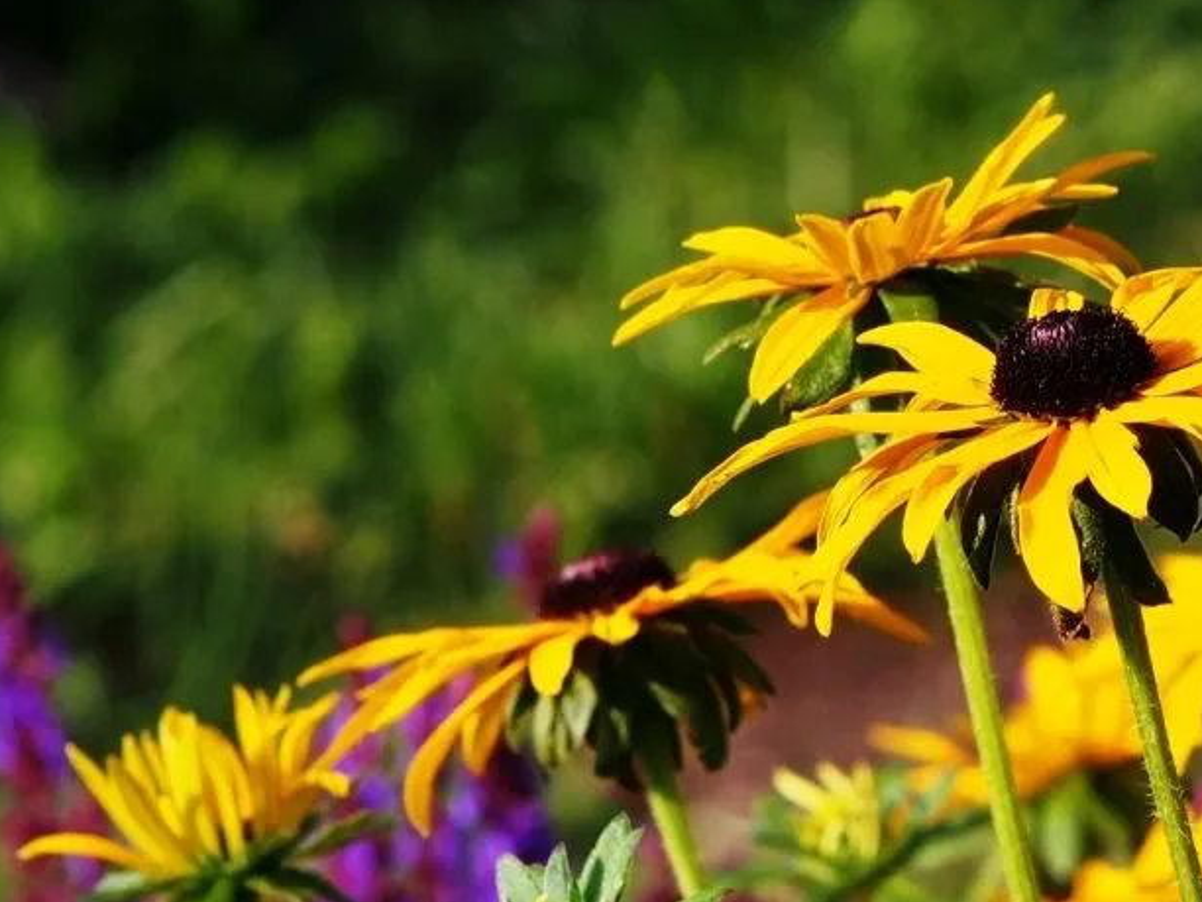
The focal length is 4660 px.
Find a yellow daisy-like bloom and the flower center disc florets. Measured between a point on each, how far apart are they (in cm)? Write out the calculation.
Yellow daisy-like bloom: at (1106, 407), depth ~ 54.9 cm
Flower center disc florets: at (1071, 364), depth ~ 55.1 cm
Gap in the image plane ~ 0.7 cm
Depth gap = 55.1 - 54.9 = 0.2 cm
Total distance = sqrt(gap in the image plane**2 + depth gap**2) = sqrt(0.7**2 + 0.2**2) = 0.7 cm
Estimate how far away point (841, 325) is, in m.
0.60
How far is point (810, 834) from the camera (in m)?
0.74
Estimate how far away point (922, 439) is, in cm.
56.1
